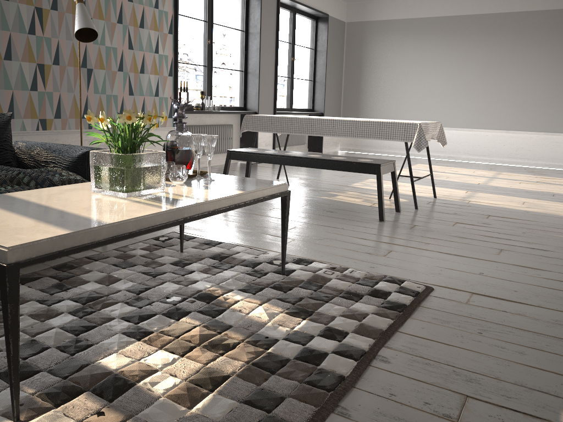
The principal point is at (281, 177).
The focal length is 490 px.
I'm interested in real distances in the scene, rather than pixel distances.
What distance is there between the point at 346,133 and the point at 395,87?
532 centimetres

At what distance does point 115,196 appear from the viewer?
1934mm

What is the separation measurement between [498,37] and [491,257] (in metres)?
6.70

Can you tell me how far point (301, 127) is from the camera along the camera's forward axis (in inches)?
192

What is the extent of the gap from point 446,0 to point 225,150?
199 inches

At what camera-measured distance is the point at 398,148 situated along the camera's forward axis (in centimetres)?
962

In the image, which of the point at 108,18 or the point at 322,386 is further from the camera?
the point at 108,18

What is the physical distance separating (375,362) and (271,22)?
659cm

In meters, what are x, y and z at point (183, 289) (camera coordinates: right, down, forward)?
(-0.46, 0.53, 2.28)

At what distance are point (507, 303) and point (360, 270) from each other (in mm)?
752

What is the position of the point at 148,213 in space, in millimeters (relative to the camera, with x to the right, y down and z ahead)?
(-457, 122, 1668)

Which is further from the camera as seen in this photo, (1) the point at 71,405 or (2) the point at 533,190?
(2) the point at 533,190

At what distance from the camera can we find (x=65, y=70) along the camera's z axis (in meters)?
4.58

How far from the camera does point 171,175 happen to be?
2292mm

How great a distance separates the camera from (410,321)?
81.5 inches

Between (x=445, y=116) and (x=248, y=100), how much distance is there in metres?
3.93

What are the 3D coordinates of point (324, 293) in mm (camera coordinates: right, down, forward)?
(203, 546, 2288)

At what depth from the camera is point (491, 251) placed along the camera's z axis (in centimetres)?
315

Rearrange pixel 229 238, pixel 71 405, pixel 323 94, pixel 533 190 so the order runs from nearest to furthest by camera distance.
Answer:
pixel 71 405 < pixel 229 238 < pixel 533 190 < pixel 323 94

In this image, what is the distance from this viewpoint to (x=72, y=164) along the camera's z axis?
2965 mm

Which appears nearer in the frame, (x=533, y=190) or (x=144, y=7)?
(x=144, y=7)

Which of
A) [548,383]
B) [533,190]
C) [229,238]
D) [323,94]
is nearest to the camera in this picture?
[548,383]

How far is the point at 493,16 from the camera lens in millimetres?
8505
